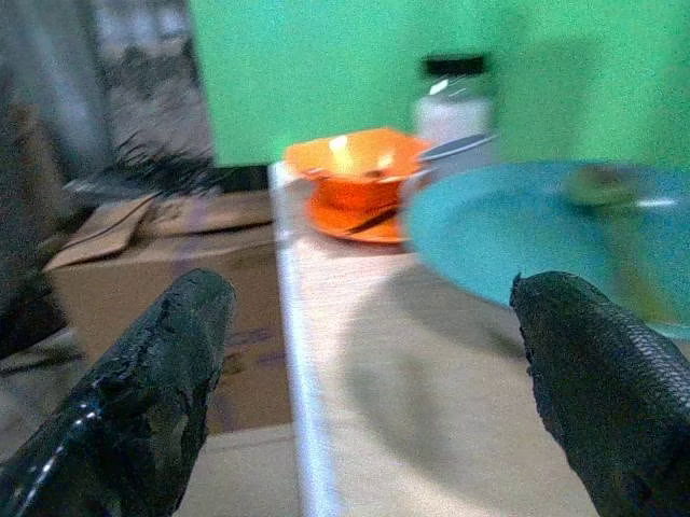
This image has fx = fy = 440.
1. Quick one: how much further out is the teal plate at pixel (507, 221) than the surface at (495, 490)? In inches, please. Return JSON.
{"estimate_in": 4.5}
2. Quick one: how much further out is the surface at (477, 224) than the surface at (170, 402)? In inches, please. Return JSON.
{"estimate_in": 9.2}
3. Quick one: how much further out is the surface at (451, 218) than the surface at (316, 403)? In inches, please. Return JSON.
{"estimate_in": 2.0}
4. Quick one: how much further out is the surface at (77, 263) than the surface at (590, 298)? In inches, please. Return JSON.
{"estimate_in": 28.1}
